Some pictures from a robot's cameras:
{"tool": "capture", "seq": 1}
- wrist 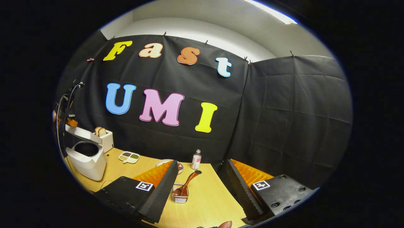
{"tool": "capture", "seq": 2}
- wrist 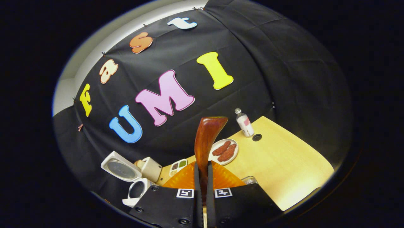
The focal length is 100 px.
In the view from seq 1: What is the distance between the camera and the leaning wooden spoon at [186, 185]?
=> The leaning wooden spoon at [186, 185] has a depth from the camera of 37.1 cm.
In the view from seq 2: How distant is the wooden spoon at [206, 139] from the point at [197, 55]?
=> A string stretched from the point at [197, 55] to the wooden spoon at [206, 139] would measure 69.2 cm.
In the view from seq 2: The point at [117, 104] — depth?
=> The point at [117, 104] has a depth from the camera of 59.8 cm.
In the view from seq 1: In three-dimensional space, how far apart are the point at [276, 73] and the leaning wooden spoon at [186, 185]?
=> The distance of the point at [276, 73] from the leaning wooden spoon at [186, 185] is about 127.8 cm.
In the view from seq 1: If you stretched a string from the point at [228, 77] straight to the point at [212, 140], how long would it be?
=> The distance of the point at [228, 77] from the point at [212, 140] is about 76.6 cm.
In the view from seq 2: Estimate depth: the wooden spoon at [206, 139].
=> The camera is separated from the wooden spoon at [206, 139] by 10.8 cm.
